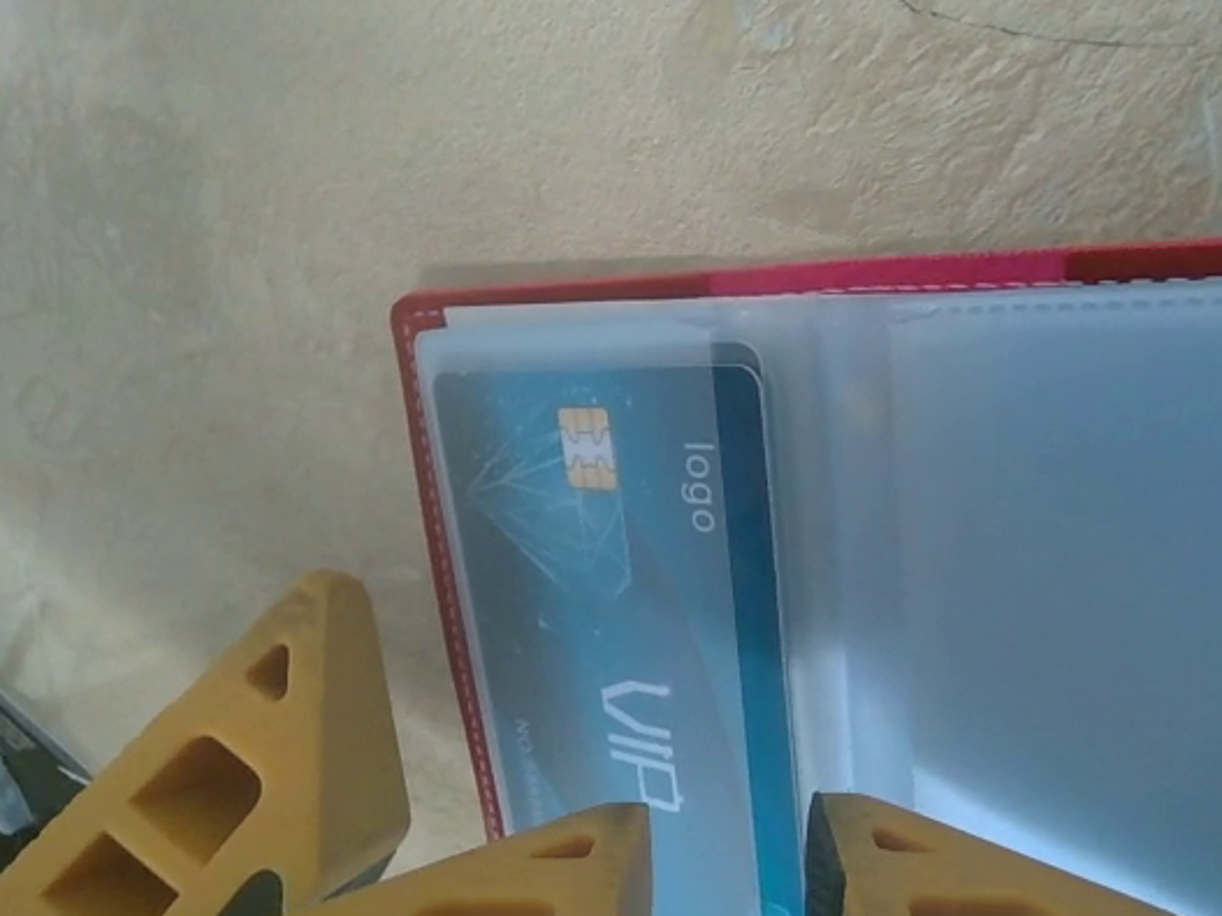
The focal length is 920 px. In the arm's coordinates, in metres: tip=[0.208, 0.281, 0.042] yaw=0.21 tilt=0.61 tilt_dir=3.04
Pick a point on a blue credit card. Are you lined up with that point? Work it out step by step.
Blue credit card: pixel (608, 485)
Going straight down, the gripper lands at: (854, 728)
Gap right in the picture ≈ -0.035 m
Gap up in the picture ≈ 0.027 m
Picture right, in the arm's axes = (cos(yaw), sin(yaw)) = (cos(0.21), sin(0.21)) = (0.978, 0.208)
Picture up, in the arm's axes = (-sin(yaw), cos(yaw)) = (-0.208, 0.978)
Move = gap right * picture right + gap up * picture up = -0.035 * (0.978, 0.208) + 0.027 * (-0.208, 0.978) = (-0.040, 0.019) m
New position = tip + move = (0.208, 0.281) + (-0.040, 0.019) = (0.168, 0.300) m
Length of the move = sqrt((-0.040)^2 + 0.019^2) = 0.044 m
Lined up (within 0.02 m)? 0.044 >= 0.02, so no
